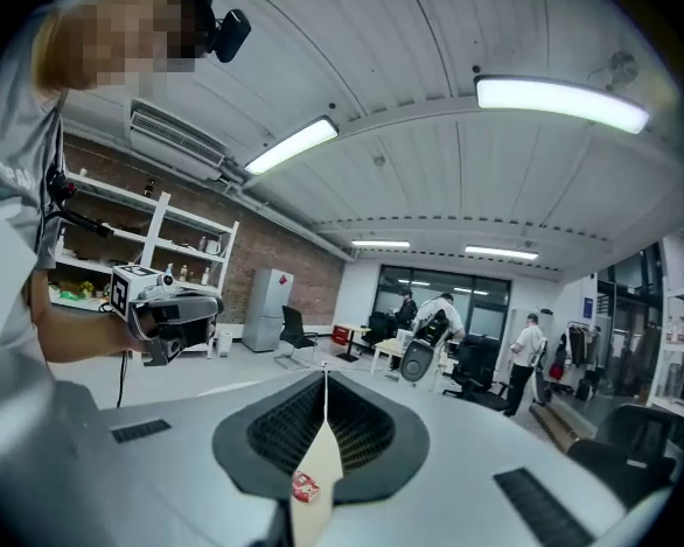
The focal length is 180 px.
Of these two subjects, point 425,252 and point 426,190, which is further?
point 425,252

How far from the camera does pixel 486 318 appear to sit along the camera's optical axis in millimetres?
3811

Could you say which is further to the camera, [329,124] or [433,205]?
[433,205]

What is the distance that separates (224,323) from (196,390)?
163.4cm

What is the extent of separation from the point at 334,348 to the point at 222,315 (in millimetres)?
2808

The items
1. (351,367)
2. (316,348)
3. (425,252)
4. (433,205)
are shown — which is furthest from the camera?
(425,252)

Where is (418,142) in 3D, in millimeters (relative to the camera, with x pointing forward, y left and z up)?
(1539, -797, 1326)

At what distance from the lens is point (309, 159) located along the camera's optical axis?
209.1 centimetres

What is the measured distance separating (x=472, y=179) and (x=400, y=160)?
2.913 ft

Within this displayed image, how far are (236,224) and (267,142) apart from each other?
1187mm

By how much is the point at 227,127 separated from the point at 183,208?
4.630 feet

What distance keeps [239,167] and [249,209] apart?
0.865m

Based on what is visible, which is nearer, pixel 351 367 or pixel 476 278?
pixel 351 367

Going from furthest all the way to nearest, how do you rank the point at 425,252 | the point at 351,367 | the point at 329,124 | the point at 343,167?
1. the point at 425,252
2. the point at 351,367
3. the point at 343,167
4. the point at 329,124

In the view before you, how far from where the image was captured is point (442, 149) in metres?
1.526

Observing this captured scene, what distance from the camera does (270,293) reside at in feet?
9.642

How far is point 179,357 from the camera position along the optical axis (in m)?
1.690

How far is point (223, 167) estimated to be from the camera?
2115 mm

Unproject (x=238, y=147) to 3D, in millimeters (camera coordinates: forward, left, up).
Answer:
(1871, 1333, 1719)

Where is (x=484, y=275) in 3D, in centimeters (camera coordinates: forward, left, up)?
(396.4, -367.1, -2.2)

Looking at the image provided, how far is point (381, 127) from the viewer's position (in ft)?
4.143

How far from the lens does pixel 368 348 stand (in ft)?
15.980

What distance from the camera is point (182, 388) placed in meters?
1.210
